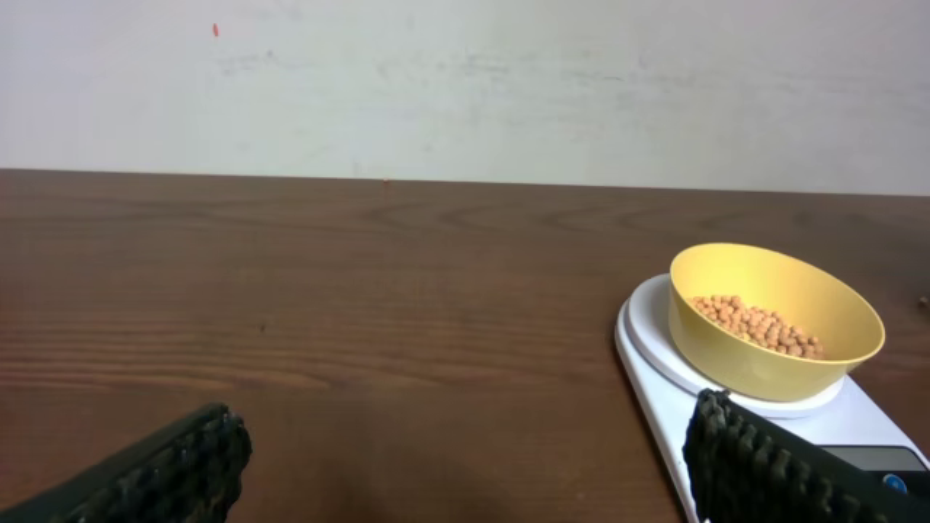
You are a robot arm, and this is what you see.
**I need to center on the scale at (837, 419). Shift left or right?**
Right

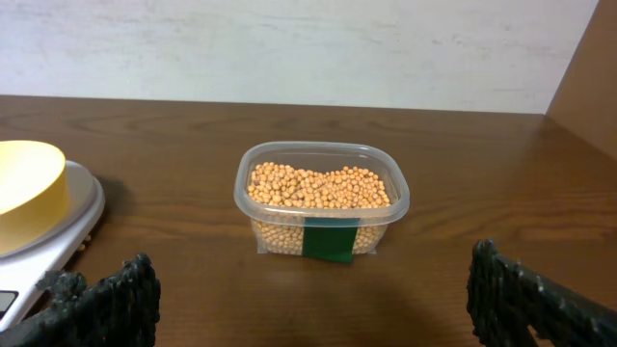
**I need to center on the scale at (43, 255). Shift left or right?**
Left

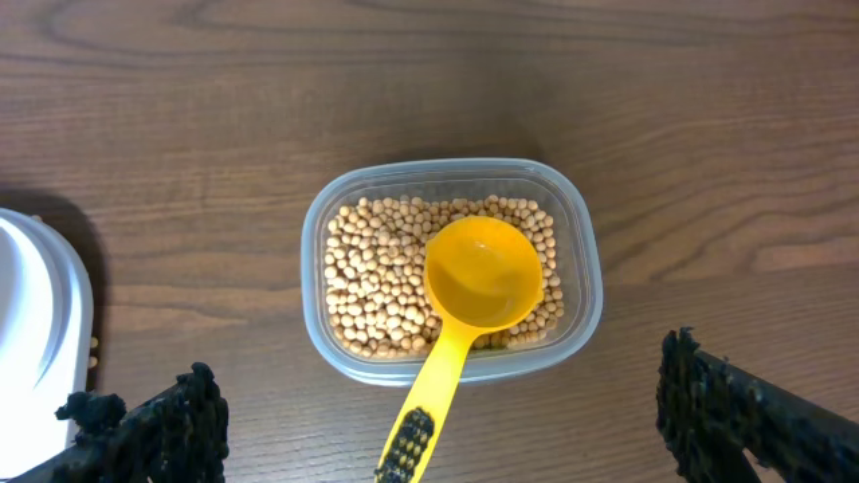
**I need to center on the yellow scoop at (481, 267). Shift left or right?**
Right

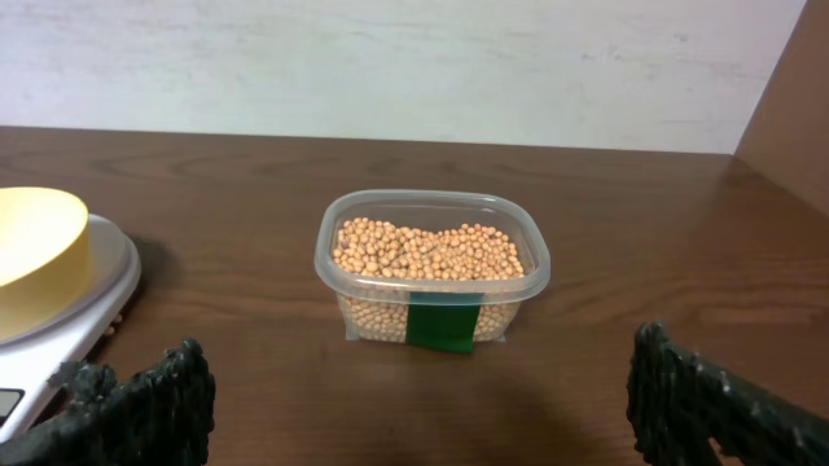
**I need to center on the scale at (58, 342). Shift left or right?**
Left

